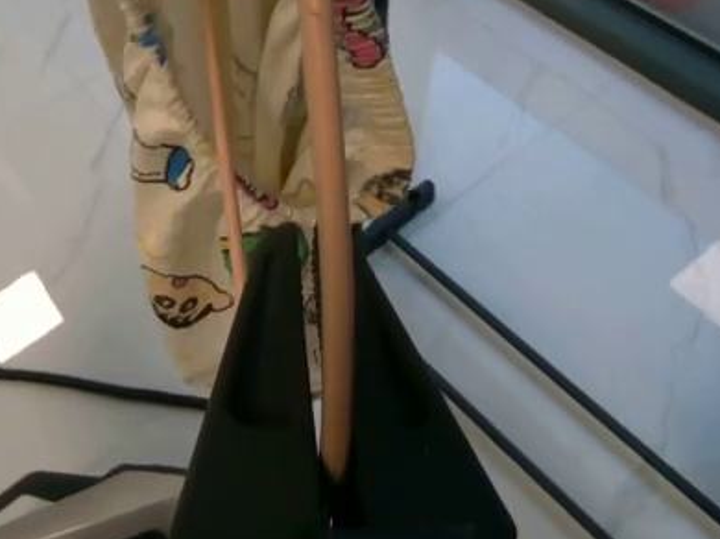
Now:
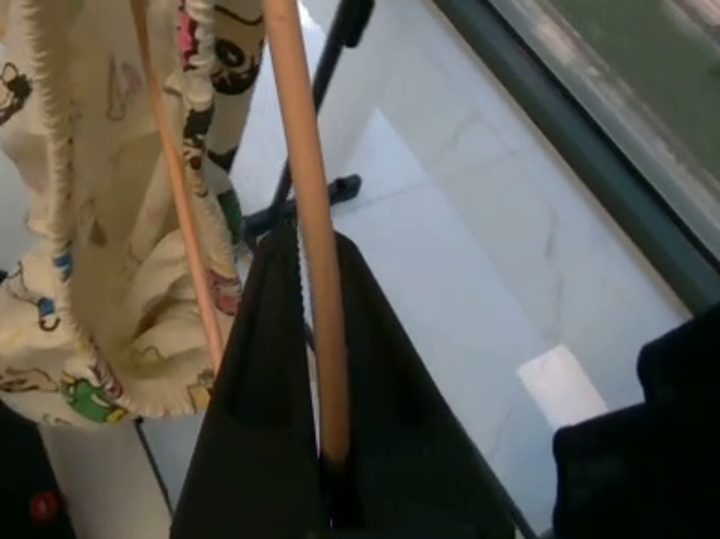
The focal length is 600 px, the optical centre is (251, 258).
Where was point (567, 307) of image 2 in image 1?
[708, 250]
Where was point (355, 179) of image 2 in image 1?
[427, 185]
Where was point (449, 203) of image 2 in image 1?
[537, 175]
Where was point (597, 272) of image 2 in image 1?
out of view
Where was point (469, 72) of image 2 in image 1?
[518, 22]
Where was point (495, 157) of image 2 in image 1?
[574, 107]
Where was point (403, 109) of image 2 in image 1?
[457, 89]
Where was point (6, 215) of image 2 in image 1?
[102, 329]
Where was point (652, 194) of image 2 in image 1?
out of view
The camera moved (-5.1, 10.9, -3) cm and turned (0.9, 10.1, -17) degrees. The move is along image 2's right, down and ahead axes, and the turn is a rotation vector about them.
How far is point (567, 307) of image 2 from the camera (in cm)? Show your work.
In image 1: (708, 250)
Lens distortion: too large to triangulate
Depth by eye ~ 114.6 cm
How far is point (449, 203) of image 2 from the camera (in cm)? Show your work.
In image 1: (537, 175)
Lens distortion: small
Corrected for the turn = (537, 175) rotated by (-0.9, -10.1, 17) degrees = (427, 256)
Disparity in y = 256 - 203 = 53 px
Pixels from centre = 256 - 258 = -2 px
Depth = (focal length * move down - pixels from centre * move ahead) / disparity = (600 * 10.9 - (-2) * (-3)) / 53 = (6540 - 6) / 53 = 6534 / 53 = 123.3 cm
